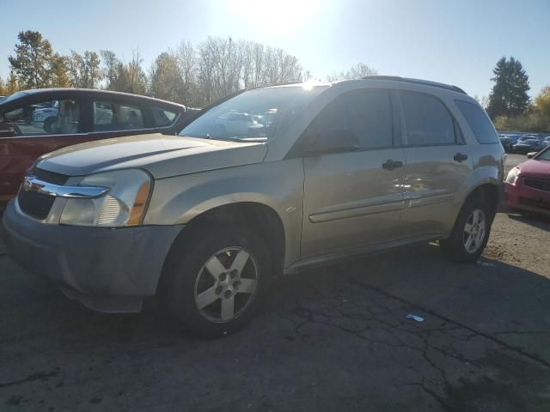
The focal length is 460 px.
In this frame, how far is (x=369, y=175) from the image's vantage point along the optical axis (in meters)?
3.72

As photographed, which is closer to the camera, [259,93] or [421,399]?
[421,399]

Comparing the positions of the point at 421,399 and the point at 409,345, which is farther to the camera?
the point at 409,345

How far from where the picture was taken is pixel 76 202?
2652 millimetres

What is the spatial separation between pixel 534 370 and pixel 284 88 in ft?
9.35

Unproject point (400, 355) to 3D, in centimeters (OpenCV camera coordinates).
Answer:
(82, 99, 300)

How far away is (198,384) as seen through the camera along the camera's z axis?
2541 mm

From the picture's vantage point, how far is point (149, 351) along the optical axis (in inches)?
112

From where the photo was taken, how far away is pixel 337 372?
9.02 ft

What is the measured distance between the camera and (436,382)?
8.89 feet

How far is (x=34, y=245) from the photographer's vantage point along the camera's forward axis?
8.91 feet

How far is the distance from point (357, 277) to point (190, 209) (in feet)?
7.43

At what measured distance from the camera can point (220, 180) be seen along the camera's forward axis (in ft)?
9.52

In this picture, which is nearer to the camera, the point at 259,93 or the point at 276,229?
the point at 276,229

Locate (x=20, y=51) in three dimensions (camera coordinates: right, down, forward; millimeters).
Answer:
(-31548, -19099, 56438)

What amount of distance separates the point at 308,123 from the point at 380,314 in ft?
5.29

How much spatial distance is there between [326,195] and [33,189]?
2023 millimetres

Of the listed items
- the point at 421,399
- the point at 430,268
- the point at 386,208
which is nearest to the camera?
the point at 421,399

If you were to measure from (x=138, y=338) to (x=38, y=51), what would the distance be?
2542 inches

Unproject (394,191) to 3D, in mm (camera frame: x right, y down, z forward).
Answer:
(1031, -123, 3949)

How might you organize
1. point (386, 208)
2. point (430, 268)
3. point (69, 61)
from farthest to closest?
point (69, 61), point (430, 268), point (386, 208)

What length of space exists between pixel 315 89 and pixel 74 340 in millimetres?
2536

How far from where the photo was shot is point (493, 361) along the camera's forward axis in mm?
3002
